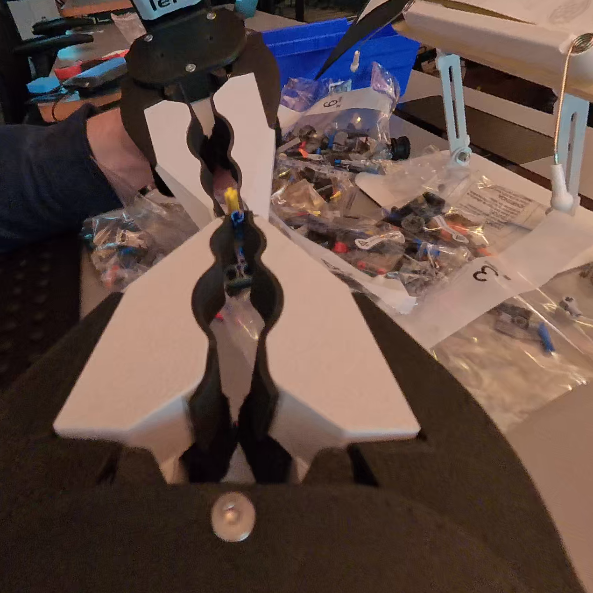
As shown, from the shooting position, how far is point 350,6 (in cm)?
336.6

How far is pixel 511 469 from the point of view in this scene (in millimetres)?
69

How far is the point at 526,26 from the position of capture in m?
0.253

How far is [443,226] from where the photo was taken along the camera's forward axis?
1.199ft

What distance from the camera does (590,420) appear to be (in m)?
0.268

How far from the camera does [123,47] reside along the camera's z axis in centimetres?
99.9

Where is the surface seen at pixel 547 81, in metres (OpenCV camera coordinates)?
(0.160, -0.145, 0.262)

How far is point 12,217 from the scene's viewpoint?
0.316 m

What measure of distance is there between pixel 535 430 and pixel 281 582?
0.259 meters

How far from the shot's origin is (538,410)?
0.270m

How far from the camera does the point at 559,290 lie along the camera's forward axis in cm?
33.2

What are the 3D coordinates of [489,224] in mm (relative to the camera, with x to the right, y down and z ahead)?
(172, -72, 378)

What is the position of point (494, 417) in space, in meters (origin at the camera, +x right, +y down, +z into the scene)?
(0.116, 0.070, 0.265)
